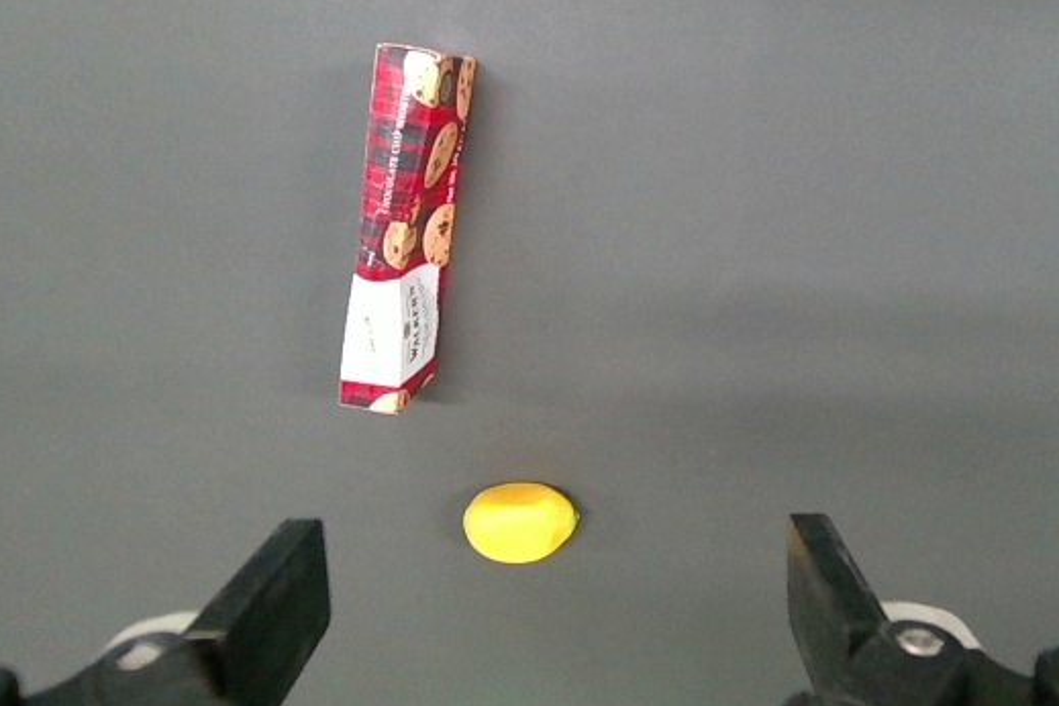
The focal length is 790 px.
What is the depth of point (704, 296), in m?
0.58
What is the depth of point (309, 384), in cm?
58.4
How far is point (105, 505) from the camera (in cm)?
60.3
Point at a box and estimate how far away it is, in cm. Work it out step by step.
Location: (421, 101)
Edge pixels: (379, 411), (427, 49)
Span in pixels = √((427 - 379)² + (411 - 49)²) = 365 px
True span ≈ 22.9 cm
Distance = focal length × true span / span in pixels = 790 × 22.9 / 365 = 49.6 cm
